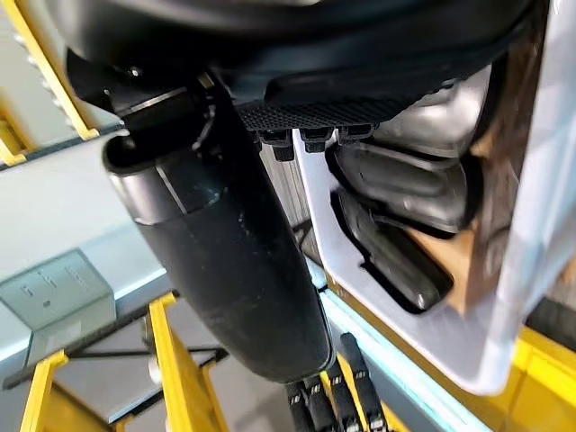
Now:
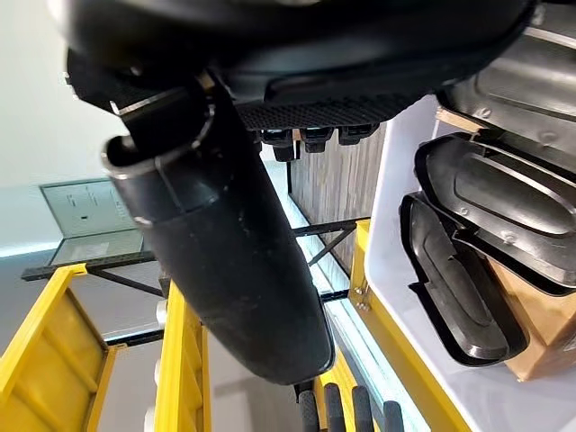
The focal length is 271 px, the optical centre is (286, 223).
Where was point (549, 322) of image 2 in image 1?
[458, 262]
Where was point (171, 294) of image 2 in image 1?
[158, 346]
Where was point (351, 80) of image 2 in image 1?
on the gripper
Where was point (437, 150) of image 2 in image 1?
[339, 150]
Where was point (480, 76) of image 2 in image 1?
hidden
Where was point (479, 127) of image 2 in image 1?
hidden
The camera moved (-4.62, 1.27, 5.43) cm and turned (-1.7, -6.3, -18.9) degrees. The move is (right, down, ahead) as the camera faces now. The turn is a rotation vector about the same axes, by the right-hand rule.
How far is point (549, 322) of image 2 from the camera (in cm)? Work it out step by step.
In image 1: (458, 262)
Lens distortion: small
Corrected for the turn = (458, 262) rotated by (1.7, 6.3, 18.9) degrees = (478, 319)
Parallax in x = 478 - 549 = -71 px
Pixels from centre = 478 - 286 = 192 px
Depth = (focal length * move right - pixels from centre * move ahead) / parallax = (271 * (-4.62) - 192 * 5.43) / (-71) = (-1252.02 - 1042.56) / (-71) = -2294.58 / (-71) = 32.3 cm
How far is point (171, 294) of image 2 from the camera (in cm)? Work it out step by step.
In image 1: (158, 346)
Lens distortion: small
Corrected for the turn = (158, 346) rotated by (1.7, 6.3, 18.9) degrees = (164, 290)
Parallax in x = 164 - 171 = -7 px, too small to triangulate
Estimated depth ≈ 88.1 cm
